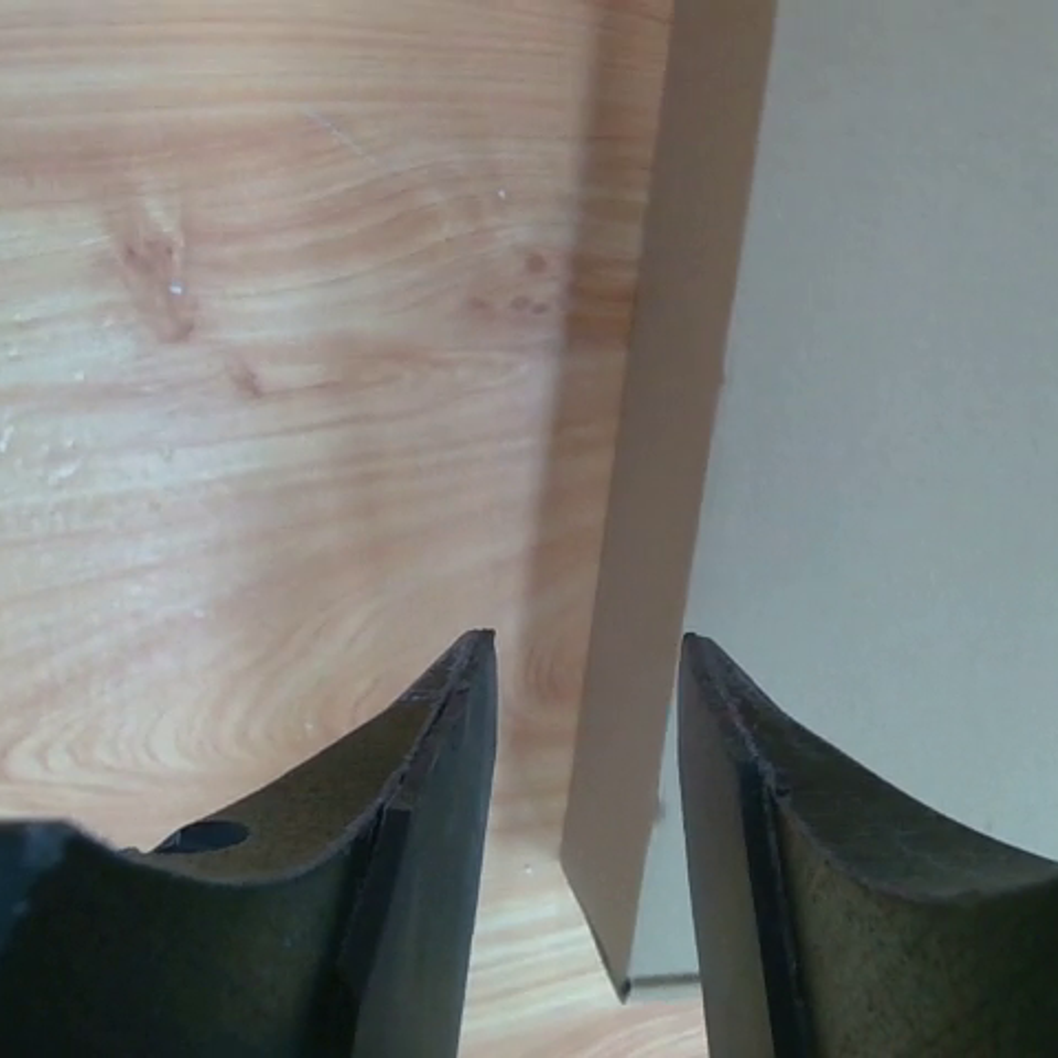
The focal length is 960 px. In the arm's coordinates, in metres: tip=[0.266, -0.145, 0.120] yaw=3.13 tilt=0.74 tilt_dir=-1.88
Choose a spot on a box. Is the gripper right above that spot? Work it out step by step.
Box: pixel (1028, 214)
Spot straight below the gripper: (477, 523)
Gap right in the image ≈ 0.115 m
Gap up in the image ≈ 0.078 m
Image right, in the arm's axes = (cos(yaw), sin(yaw)) = (cos(3.13), sin(3.13)) = (-1.000, 0.012)
Image up, in the arm's axes = (-sin(yaw), cos(yaw)) = (-0.012, -1.000)
Move = gap right · image right + gap up · image up = 0.115 · (-1.000, 0.012) + 0.078 · (-0.012, -1.000) = (-0.116, -0.077) m
Target = tip + move = (0.266, -0.145) + (-0.116, -0.077) = (0.150, -0.222) m
Length of the move = √((-0.116)² + (-0.077)²) = 0.139 m
Lined up (within 0.02 m)? 0.139 ≥ 0.02, so no
